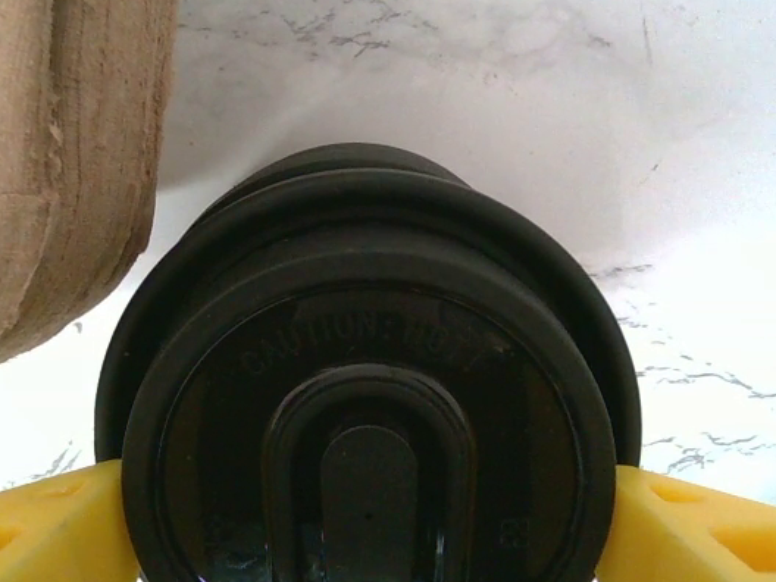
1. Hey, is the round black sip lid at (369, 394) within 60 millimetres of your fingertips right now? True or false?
True.
